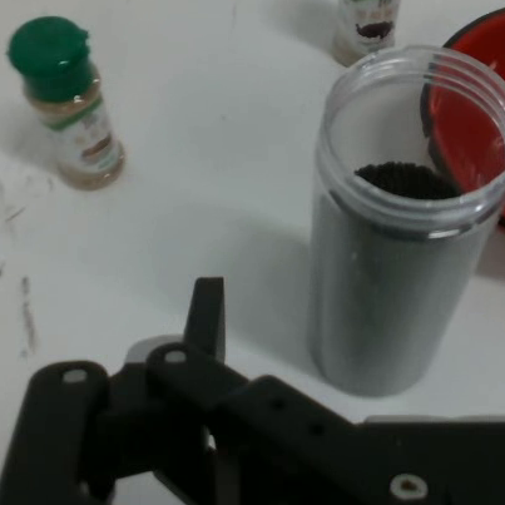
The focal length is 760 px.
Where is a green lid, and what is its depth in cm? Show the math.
Position in the image: (49, 52)
Endpoints: (44, 18), (56, 102)
Apparent size = sqrt((56 - 44)^2 + (102 - 18)^2) = 85 px
Actual size ≈ 4.0 cm
Depth = focal length * actual size / apparent size = 760 * 4.0 / 85 = 35.8 cm
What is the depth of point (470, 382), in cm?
36.8
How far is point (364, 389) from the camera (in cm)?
35.8
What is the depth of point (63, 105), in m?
0.37
